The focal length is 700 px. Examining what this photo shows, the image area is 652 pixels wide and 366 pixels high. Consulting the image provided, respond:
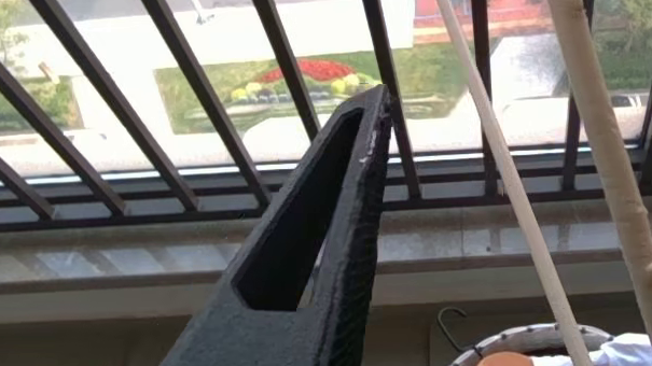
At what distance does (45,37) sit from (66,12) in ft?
0.244

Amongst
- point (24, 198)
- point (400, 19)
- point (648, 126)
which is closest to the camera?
point (400, 19)

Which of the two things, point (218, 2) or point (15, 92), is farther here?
point (15, 92)

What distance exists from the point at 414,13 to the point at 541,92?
0.834ft

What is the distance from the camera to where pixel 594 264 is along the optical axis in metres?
1.196

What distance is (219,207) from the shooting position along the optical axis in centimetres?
129.7

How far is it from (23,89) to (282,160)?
0.391 m

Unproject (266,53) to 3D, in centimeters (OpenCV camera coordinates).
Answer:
(-7.6, -18.0, 99.5)

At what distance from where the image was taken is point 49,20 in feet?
3.110

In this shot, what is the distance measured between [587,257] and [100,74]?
80.8 centimetres

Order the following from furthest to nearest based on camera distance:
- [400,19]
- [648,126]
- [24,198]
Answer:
1. [24,198]
2. [648,126]
3. [400,19]

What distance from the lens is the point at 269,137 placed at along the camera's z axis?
3.869ft

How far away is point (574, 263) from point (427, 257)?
10.09 inches

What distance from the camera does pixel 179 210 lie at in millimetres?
1313

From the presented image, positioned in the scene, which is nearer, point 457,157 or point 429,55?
point 429,55

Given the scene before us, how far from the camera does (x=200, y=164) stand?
4.172ft

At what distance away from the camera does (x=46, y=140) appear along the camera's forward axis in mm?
1170

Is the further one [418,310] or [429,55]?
[418,310]

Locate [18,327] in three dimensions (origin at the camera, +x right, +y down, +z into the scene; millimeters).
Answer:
(-610, 291, 1618)

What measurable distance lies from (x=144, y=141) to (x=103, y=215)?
9.92 inches

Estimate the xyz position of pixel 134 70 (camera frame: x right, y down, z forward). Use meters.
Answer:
(-0.261, -0.161, 1.056)

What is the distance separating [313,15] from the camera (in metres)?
0.923

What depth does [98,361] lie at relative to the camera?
5.178 feet
